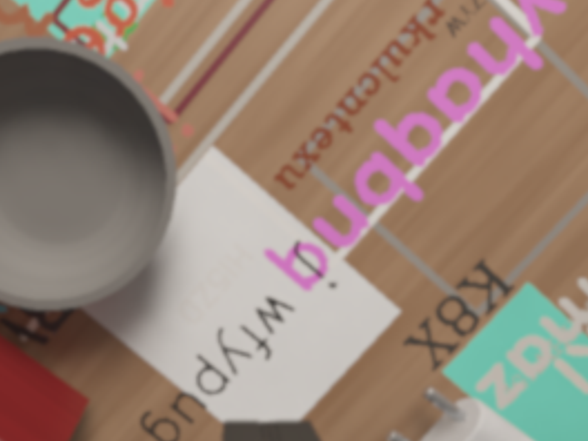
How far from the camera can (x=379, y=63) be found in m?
0.179

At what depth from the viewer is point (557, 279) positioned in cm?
19.4

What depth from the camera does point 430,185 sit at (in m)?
0.185

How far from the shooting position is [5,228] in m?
0.158

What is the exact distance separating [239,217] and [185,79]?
0.153 ft

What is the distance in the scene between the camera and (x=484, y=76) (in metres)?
0.185

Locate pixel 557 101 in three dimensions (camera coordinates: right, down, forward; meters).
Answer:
(0.082, -0.037, 0.189)

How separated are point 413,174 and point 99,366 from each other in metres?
0.123

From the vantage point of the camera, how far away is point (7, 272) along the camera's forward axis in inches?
5.96

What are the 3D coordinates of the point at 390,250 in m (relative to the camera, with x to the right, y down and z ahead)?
(0.031, 0.011, 0.184)

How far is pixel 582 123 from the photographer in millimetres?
191

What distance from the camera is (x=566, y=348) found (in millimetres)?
197

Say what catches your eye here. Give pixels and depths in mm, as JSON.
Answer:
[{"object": "bowl", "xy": [41, 172], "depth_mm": 159}]
